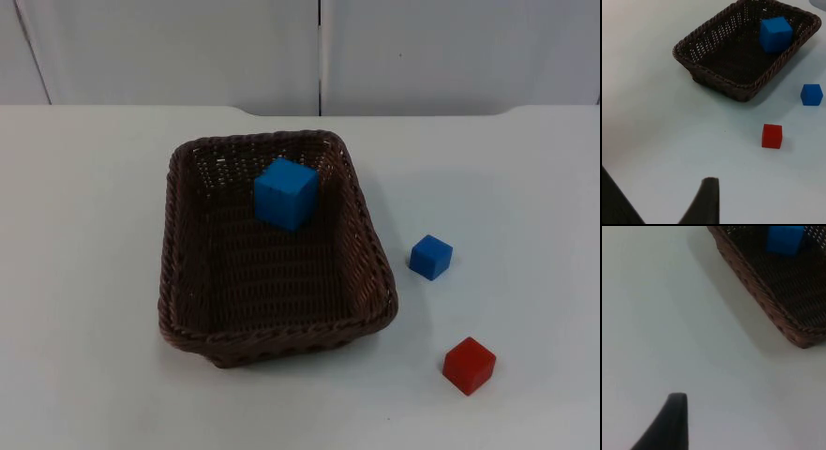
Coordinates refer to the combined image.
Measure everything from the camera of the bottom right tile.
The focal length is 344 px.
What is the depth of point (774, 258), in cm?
55.8
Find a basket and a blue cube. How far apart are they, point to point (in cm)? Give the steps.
Basket: pixel (752, 291), depth ≈ 51.2 cm
Blue cube: pixel (787, 230), depth ≈ 52.4 cm
Gap across the image ≈ 10.7 cm
Depth gap = 52.4 - 51.2 = 1.2 cm
Straight-line distance = √(gap across the image² + depth gap²) = √(10.7² + 1.2²) = 10.8 cm
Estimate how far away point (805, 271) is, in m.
0.541
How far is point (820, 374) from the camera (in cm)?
44.2
